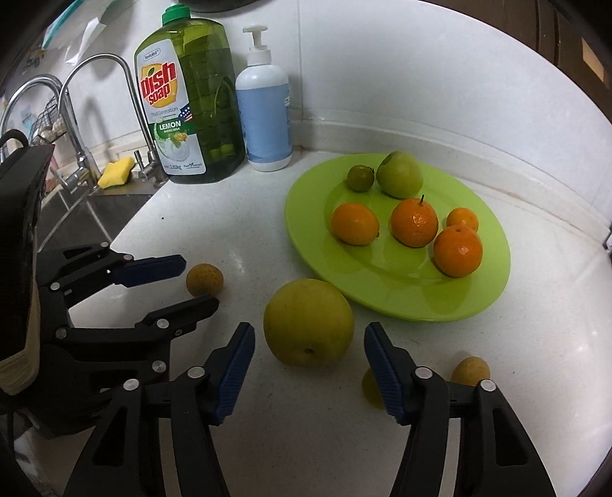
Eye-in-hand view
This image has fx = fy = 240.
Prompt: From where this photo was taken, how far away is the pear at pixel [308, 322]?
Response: 10.9 cm

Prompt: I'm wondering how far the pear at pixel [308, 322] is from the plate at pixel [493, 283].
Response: 15.4 cm

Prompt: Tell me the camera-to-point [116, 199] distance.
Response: 33.2 cm

